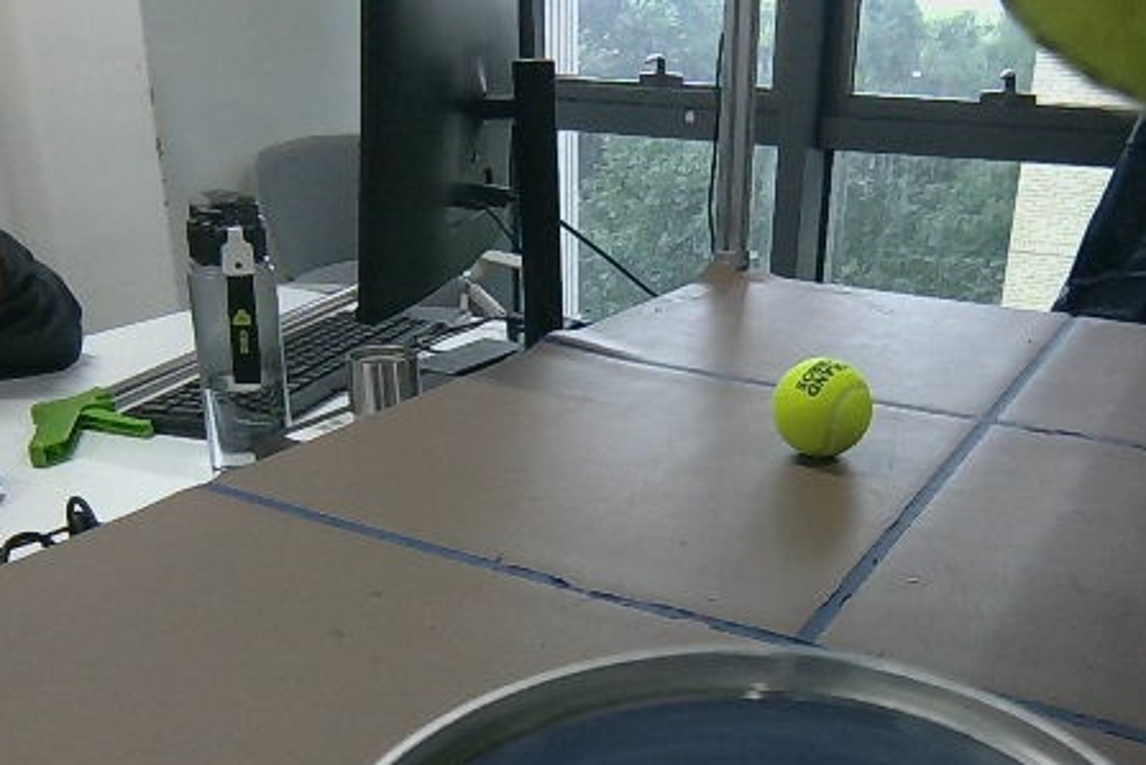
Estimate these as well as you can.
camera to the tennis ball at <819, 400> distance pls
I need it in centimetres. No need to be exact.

Around 78 cm.

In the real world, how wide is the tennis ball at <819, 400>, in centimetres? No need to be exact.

Maybe 6 cm.

